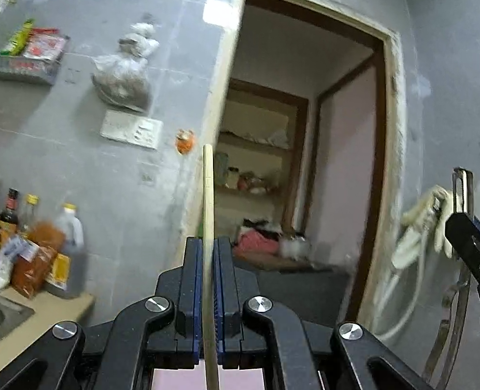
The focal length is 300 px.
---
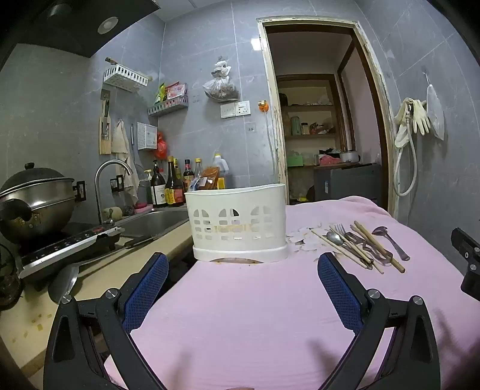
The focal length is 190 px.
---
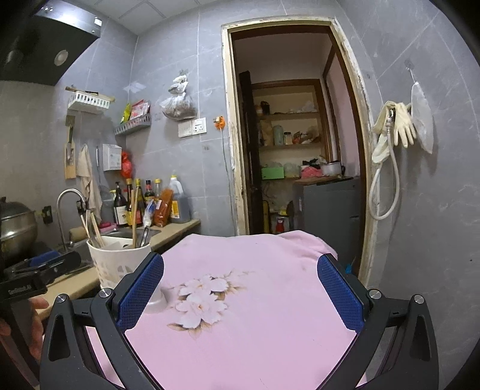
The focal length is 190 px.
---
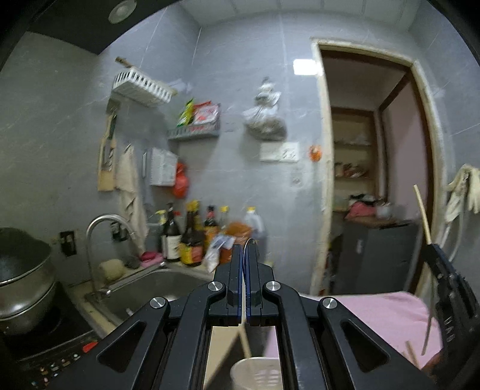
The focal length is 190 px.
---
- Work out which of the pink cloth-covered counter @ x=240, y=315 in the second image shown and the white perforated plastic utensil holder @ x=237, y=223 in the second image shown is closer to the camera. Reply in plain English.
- Out of the pink cloth-covered counter @ x=240, y=315 in the second image shown and the white perforated plastic utensil holder @ x=237, y=223 in the second image shown, closest to the camera is the pink cloth-covered counter.
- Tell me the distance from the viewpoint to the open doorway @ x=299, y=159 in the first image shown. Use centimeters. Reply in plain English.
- Relative to the camera, the open doorway @ x=299, y=159 in the first image shown sits at a depth of 225 cm.
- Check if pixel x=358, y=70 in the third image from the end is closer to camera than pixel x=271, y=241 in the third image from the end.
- no
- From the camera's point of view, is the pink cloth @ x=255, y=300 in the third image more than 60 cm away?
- no
